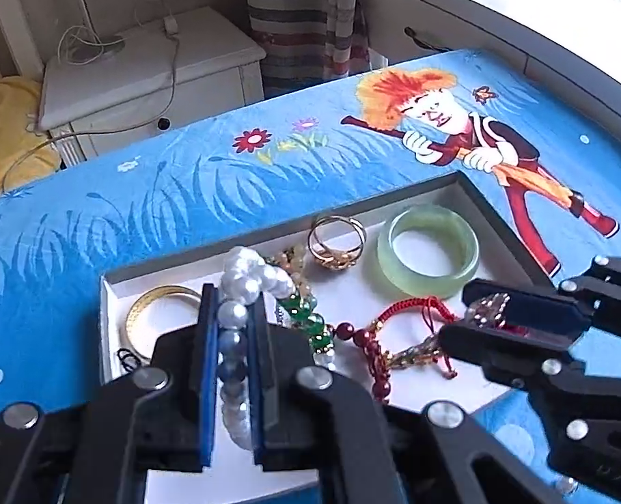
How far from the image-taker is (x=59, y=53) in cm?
88.8

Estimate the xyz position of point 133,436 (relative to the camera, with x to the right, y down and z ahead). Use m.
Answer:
(-0.029, 0.034, 0.065)

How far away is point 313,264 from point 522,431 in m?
0.193

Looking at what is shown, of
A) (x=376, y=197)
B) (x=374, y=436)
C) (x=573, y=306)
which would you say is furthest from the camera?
(x=376, y=197)

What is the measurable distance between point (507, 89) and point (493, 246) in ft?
0.925

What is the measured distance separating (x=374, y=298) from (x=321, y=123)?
212 millimetres

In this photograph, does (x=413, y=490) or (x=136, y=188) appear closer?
(x=413, y=490)

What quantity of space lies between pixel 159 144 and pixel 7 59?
89.1cm

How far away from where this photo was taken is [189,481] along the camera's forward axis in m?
0.212

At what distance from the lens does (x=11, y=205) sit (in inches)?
13.79

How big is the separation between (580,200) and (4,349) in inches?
20.41

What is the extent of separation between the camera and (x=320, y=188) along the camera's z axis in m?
0.363

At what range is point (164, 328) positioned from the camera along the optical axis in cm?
27.5

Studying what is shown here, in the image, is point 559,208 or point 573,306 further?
point 559,208

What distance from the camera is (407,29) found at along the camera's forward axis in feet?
2.253

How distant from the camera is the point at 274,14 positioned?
2.838 feet

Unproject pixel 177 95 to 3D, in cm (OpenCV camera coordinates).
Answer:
(-28.0, -33.2, 82.2)

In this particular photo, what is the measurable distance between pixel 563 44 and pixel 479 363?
487 mm

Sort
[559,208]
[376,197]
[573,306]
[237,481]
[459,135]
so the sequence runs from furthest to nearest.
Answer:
[459,135] > [559,208] > [376,197] > [237,481] > [573,306]

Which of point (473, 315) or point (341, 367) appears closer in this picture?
point (473, 315)

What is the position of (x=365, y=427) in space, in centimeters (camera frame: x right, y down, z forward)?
(1.1, 3.2, 7.3)

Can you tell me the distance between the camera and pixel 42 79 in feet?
2.982

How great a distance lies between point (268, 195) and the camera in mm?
358
